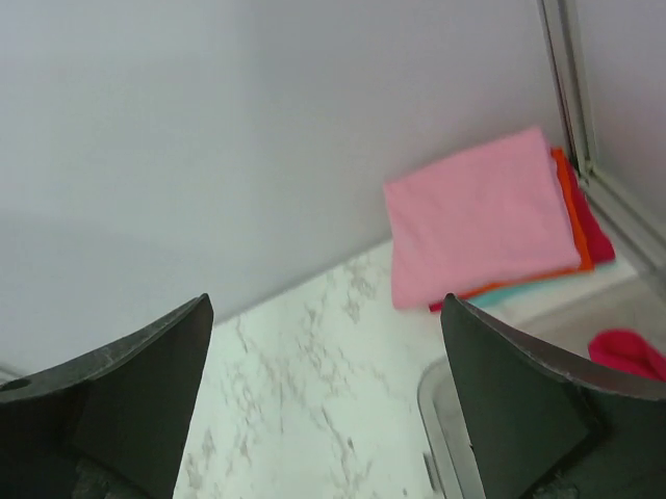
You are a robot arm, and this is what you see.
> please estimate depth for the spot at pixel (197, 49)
0.490 m
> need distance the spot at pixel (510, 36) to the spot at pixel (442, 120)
0.130 m
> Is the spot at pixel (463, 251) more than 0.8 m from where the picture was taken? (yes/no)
no
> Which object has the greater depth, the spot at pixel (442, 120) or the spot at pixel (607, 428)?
the spot at pixel (442, 120)
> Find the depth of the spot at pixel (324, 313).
0.705 m
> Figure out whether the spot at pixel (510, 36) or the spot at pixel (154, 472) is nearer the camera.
the spot at pixel (154, 472)
